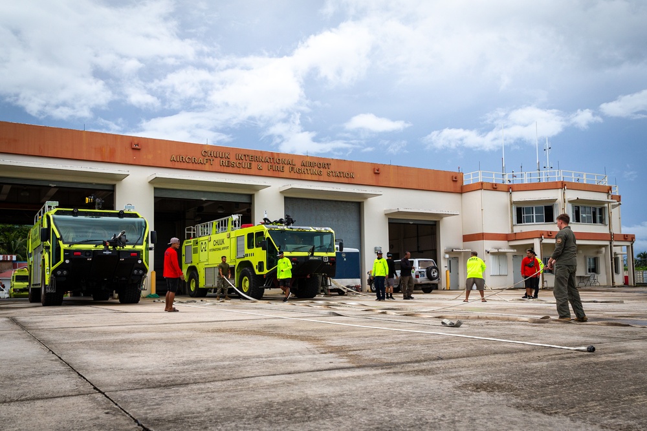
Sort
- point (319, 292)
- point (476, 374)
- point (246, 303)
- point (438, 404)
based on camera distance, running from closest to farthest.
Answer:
point (438, 404) → point (476, 374) → point (246, 303) → point (319, 292)

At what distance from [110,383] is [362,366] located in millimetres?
2019

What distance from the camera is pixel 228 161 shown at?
30.3 metres

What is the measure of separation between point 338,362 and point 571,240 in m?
6.07

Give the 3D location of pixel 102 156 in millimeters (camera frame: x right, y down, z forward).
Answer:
(-9855, -2655, 27062)

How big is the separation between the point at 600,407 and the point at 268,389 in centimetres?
211

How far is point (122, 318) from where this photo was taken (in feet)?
37.1

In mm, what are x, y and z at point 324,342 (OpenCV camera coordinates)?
(11, 1436, 6871)

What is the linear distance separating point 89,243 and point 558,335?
43.8ft

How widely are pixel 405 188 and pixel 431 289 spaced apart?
21.4 ft

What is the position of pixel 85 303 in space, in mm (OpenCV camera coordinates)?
(-7460, 2753, 18984)

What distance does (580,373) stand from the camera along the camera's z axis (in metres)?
4.73

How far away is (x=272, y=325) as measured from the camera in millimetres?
9133

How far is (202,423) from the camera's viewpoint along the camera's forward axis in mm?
3318

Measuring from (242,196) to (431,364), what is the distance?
26020 millimetres

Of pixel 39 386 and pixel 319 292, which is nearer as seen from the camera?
pixel 39 386

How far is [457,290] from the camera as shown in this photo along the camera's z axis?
37281 mm

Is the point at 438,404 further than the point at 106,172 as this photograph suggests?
No

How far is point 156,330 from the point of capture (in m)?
8.61

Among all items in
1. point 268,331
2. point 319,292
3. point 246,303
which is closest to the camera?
point 268,331

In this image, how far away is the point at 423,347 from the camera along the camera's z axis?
6.26 metres

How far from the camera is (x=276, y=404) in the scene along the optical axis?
3.76 m

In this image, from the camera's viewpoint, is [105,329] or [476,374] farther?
[105,329]
